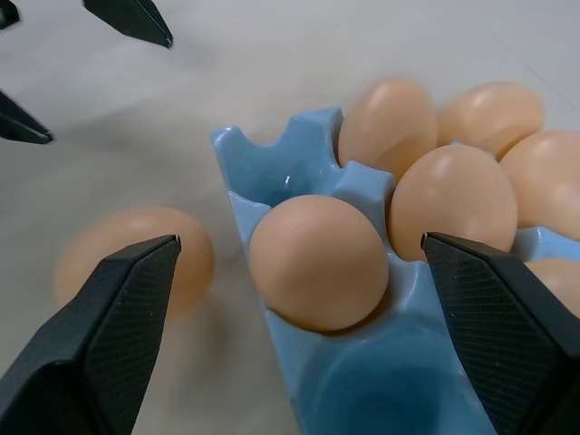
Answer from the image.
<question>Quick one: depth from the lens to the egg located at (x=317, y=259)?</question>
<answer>I'd estimate 9.1 cm.</answer>
